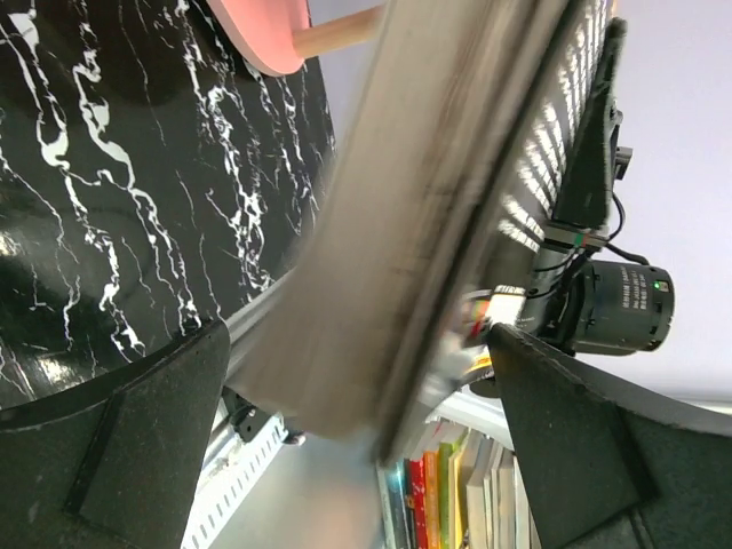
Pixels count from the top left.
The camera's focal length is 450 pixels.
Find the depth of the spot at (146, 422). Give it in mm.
93

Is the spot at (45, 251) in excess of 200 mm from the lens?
Yes

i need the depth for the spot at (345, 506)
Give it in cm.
65.7

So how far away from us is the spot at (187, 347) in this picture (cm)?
11.9

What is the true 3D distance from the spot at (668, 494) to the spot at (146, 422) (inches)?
3.7

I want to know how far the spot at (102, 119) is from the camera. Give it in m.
0.324

